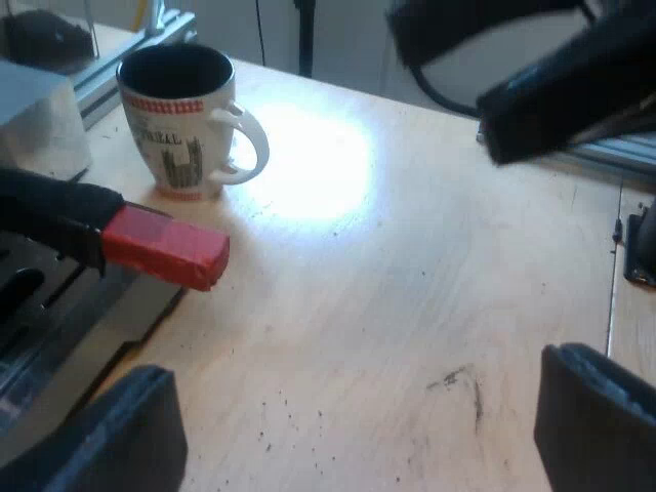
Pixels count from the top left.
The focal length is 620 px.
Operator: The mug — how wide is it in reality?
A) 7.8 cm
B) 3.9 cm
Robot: A
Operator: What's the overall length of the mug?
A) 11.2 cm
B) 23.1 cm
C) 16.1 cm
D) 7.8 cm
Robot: A
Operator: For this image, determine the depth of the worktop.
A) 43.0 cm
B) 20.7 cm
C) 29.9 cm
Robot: A
